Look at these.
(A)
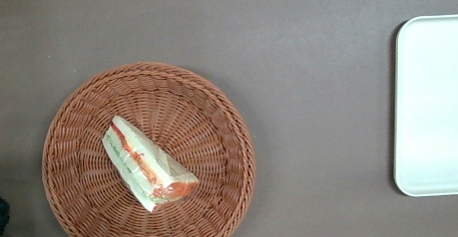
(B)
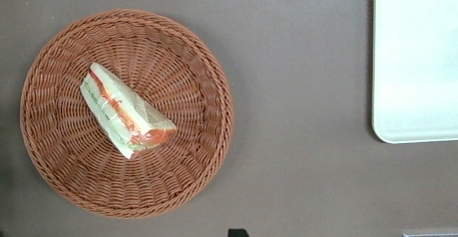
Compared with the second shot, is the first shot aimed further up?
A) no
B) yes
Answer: B) yes
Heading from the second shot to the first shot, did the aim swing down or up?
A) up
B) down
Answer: A) up
